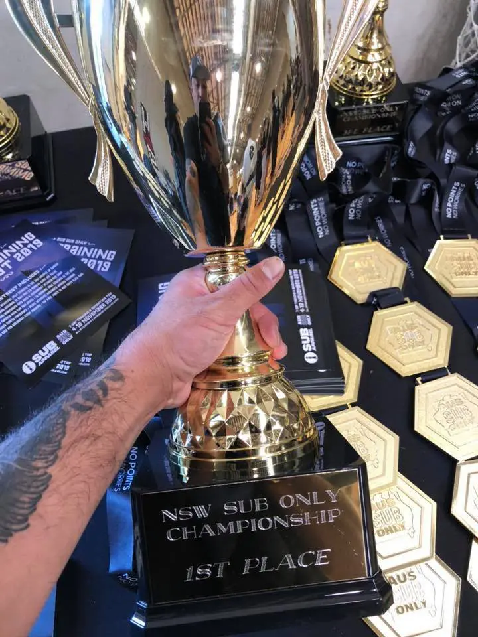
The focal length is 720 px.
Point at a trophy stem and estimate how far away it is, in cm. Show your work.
Position in the image: (241, 407)
Opposite edges: (231, 253), (245, 476)
Span in the image = sqrt((245 - 231)^2 + (476 - 253)^2) = 223 px
True span ≈ 16.1 cm
Distance = focal length * true span / span in the image = 720 * 16.1 / 223 = 52.0 cm
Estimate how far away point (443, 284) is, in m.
0.741
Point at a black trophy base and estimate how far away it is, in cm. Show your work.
Position in the image: (255, 547)
Opposite edges: (137, 559), (372, 533)
Span in the image = sqrt((372 - 137)^2 + (559 - 533)^2) = 236 px
True span ≈ 16.5 cm
Distance = focal length * true span / span in the image = 720 * 16.5 / 236 = 50.3 cm
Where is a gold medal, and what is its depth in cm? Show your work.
Position in the image: (403, 525)
Opposite edges: (401, 475), (403, 566)
Span in the image = sqrt((403 - 401)^2 + (566 - 475)^2) = 91 px
True span ≈ 7.6 cm
Distance = focal length * true span / span in the image = 720 * 7.6 / 91 = 60.1 cm
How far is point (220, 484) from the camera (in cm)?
48.8
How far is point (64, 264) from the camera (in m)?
0.763
